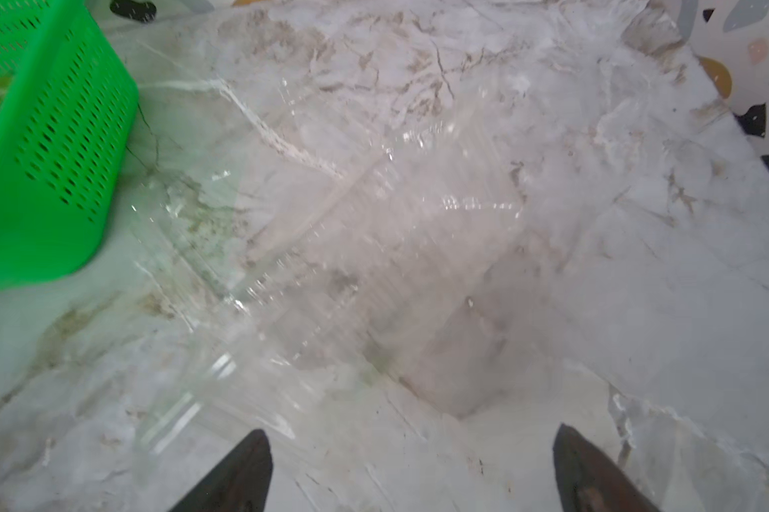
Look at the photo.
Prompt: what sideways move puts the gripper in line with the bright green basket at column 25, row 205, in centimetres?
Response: left 23.5

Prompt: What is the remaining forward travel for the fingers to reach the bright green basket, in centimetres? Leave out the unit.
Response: 12.8

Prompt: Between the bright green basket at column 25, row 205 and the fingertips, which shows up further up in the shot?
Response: the bright green basket at column 25, row 205

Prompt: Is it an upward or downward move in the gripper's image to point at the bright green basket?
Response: up

